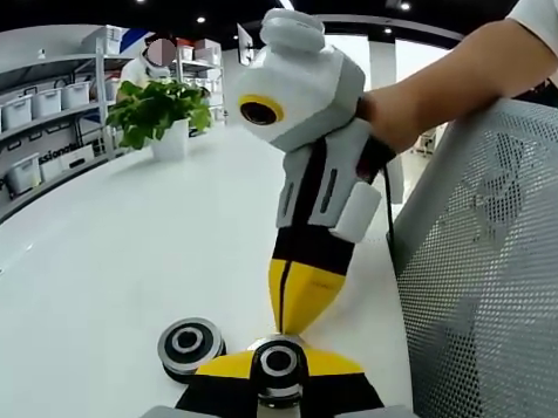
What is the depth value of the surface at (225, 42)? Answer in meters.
That's 4.771 metres.
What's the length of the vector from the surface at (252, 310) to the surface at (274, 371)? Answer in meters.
I get 0.067 metres.
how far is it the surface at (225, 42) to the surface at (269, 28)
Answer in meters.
Approximately 6.151 metres.
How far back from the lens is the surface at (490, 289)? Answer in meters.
Roughly 0.111 metres from the viewpoint.
